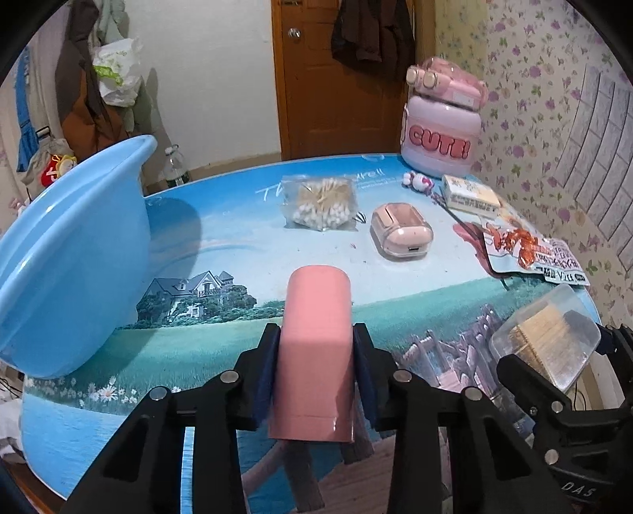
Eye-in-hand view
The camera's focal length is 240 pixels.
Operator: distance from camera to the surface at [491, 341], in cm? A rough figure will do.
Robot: Approximately 12 cm.
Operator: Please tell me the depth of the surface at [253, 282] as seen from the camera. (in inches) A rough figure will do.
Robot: Approximately 6 in.
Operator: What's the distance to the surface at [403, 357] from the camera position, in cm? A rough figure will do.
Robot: Approximately 12 cm.
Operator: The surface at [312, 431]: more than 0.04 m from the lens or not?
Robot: Yep.
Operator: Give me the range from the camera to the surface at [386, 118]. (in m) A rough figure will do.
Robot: Approximately 1.39 m.
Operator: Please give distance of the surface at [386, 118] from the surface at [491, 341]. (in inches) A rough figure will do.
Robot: Approximately 67 in.
